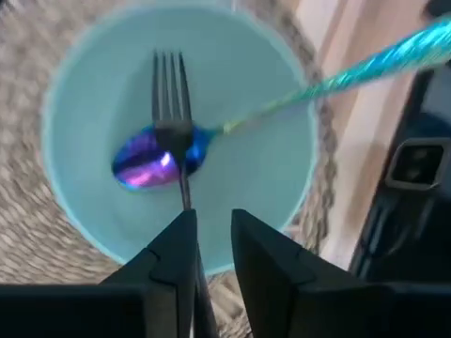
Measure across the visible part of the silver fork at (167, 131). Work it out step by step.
Real span ≈ 2.6 cm
Edges: (154, 133), (192, 128)
Span in pixels = √((192 - 154)² + (133 - 128)²) = 38 px
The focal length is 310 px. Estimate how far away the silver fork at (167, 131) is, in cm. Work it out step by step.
Distance from the camera = focal length × real span / span in pixels = 310 × 2.6 / 38 = 21.2 cm
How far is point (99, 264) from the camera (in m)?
0.235
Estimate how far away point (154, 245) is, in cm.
7.6
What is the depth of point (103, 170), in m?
0.207
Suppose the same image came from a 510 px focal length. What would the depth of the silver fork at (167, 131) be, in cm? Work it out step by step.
Distance from the camera = focal length × real span / span in pixels = 510 × 2.6 / 38 = 34.9 cm
